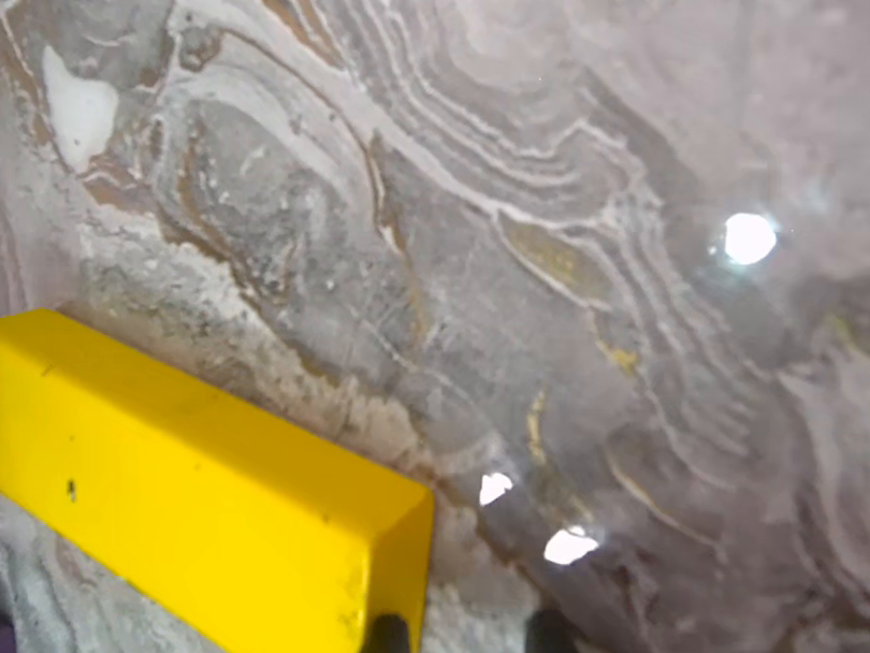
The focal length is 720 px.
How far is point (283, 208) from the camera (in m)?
0.108
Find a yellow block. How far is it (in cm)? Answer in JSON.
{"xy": [267, 533], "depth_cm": 9.7}
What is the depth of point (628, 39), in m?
0.079
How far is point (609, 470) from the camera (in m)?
0.088
